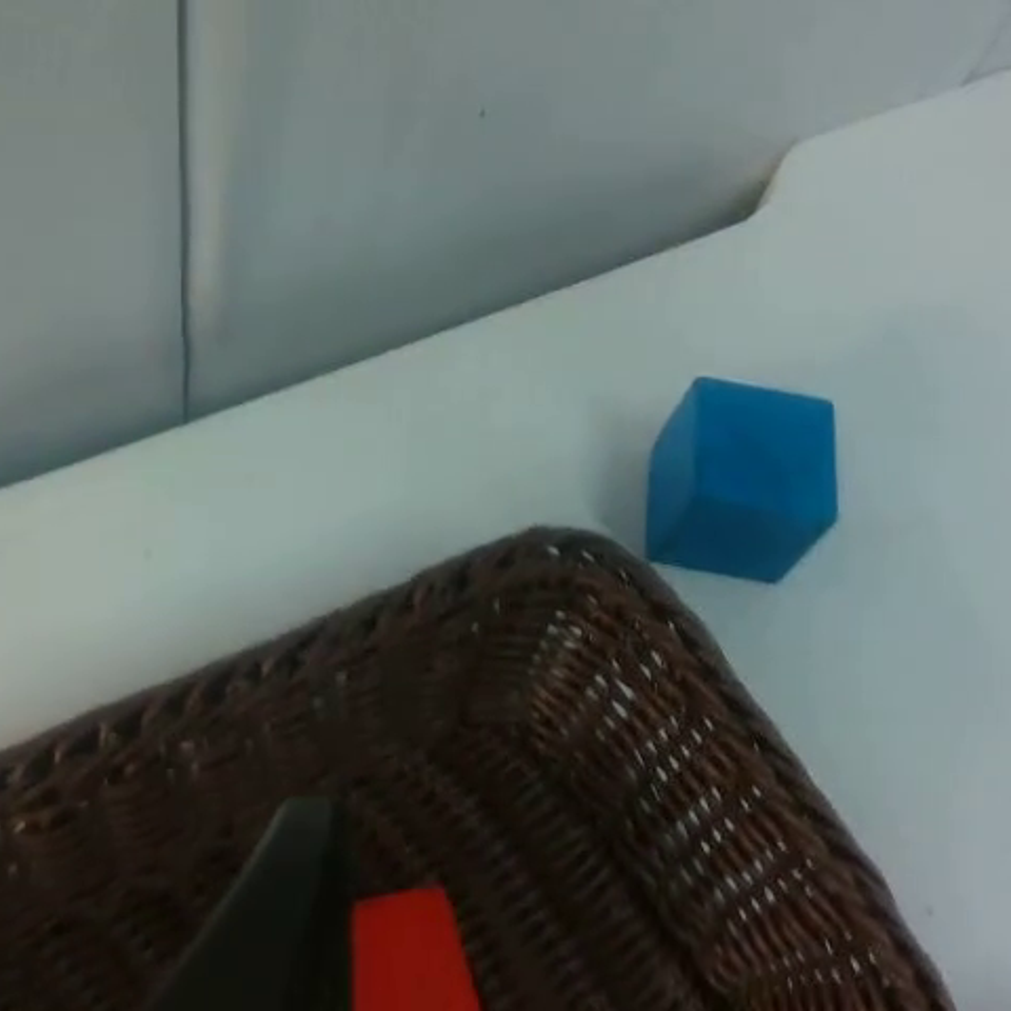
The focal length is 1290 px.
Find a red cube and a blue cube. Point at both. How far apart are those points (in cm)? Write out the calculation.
Red cube: pixel (409, 959), depth ≈ 31.6 cm
Blue cube: pixel (744, 479), depth ≈ 42.2 cm
Offset across the image ≈ 16.4 cm
Depth offset = 42.2 - 31.6 = 10.6 cm
Total distance = sqrt(offset across the image^2 + depth offset^2) = sqrt(16.4^2 + 10.6^2) = 19.5 cm
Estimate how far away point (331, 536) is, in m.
0.449
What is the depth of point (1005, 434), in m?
0.511
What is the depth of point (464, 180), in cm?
47.8
